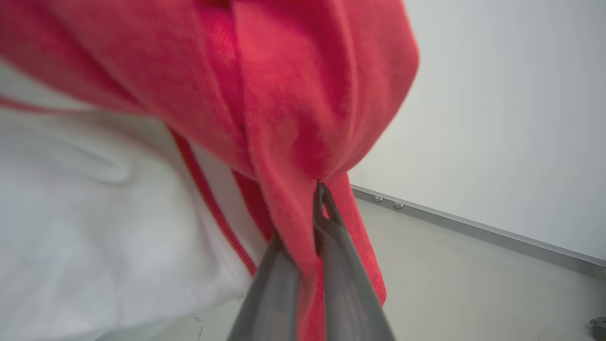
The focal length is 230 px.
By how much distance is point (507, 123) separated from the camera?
0.56 m

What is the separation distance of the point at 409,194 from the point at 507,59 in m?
0.47

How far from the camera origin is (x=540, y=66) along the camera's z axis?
1.565 ft

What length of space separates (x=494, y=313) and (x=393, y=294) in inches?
9.48

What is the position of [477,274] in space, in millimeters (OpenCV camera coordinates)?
(503, 302, 650)

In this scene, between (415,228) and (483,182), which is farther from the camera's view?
(415,228)

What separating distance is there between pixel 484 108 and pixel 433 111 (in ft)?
0.39

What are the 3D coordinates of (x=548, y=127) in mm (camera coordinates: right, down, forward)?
(565, -97, 509)

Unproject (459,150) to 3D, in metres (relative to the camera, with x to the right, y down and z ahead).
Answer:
(0.447, -0.052, 0.652)

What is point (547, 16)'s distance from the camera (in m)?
0.44

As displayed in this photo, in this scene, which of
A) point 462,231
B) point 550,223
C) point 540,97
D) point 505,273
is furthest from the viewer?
point 462,231

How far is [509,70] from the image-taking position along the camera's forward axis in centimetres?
51.6

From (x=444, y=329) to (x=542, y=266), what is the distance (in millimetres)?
384

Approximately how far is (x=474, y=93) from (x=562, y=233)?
43.1cm

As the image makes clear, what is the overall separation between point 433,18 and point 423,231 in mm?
656

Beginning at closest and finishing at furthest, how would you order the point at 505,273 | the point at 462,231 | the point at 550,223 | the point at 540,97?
the point at 540,97, the point at 550,223, the point at 505,273, the point at 462,231

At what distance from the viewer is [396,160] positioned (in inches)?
31.26

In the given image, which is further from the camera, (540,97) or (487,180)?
(487,180)

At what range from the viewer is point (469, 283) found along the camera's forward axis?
0.63 meters

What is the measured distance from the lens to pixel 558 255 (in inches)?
23.24

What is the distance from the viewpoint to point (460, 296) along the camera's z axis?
1.981 ft

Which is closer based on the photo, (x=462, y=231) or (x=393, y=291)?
(x=393, y=291)

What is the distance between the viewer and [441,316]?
56.6 cm
